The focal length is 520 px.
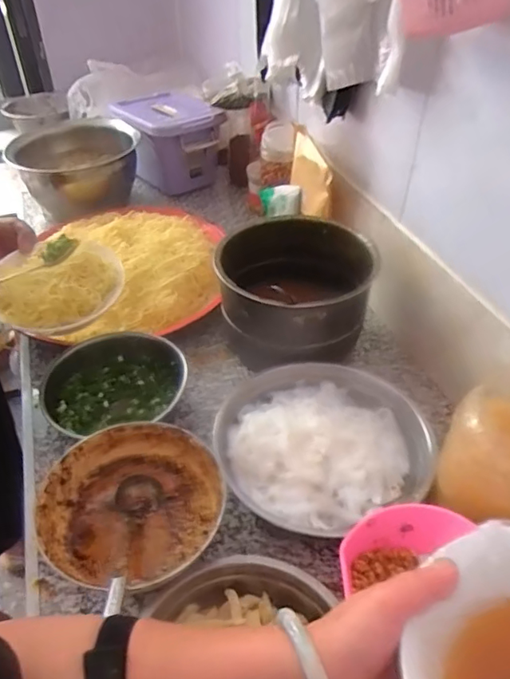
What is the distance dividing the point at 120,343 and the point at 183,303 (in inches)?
5.48

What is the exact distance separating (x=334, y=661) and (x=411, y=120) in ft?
2.235

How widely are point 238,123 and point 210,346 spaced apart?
0.643 meters

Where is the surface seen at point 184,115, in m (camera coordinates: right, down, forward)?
(-0.167, -0.523, 1.237)

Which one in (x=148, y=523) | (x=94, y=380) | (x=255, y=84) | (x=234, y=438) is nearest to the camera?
(x=148, y=523)

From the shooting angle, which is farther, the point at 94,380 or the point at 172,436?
the point at 94,380

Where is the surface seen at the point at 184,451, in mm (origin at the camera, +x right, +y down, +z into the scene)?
(-87, 138, 624)

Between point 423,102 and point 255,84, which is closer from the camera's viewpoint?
point 423,102

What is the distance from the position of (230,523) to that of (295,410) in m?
0.171

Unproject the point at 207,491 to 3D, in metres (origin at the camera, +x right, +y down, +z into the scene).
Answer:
(-0.057, 0.179, 0.596)

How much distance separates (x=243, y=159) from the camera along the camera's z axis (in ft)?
4.418

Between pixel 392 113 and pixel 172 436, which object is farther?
pixel 392 113

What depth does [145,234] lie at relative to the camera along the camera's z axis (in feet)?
3.243

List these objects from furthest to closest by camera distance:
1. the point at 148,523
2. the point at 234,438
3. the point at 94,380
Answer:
the point at 94,380 → the point at 234,438 → the point at 148,523

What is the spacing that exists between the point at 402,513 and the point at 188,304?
51.2 cm

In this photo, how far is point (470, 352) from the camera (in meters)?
0.691

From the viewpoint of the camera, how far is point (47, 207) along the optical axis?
3.863ft

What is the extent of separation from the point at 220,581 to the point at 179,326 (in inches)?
17.03

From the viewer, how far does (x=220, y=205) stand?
122.0 centimetres

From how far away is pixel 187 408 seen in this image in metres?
0.748

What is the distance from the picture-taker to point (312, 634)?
30.8 centimetres

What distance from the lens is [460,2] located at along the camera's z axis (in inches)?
20.62

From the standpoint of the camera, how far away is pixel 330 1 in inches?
28.28
